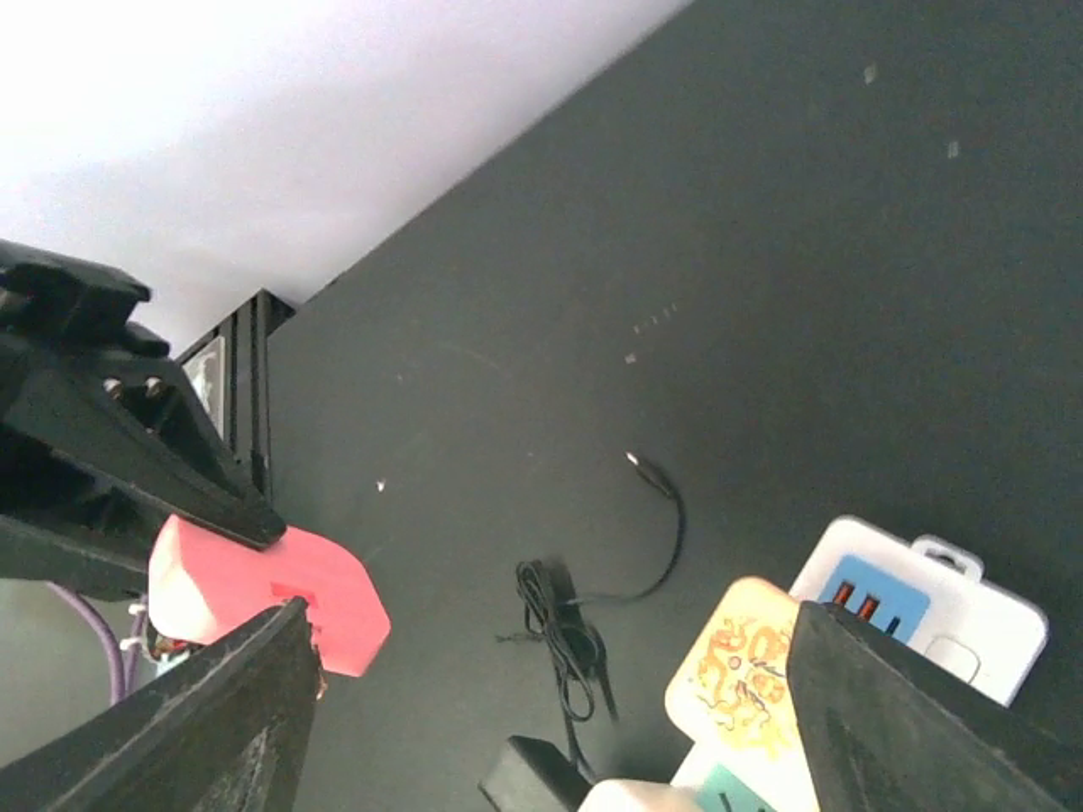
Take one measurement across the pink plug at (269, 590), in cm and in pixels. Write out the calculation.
Real span ≈ 6.7 cm
Edge pixels: (149, 564), (385, 615)
Span in pixels = sqrt((385 - 149)^2 + (615 - 564)^2) = 241 px
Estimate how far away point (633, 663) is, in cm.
32.2
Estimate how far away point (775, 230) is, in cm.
38.7
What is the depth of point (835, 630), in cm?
8.2
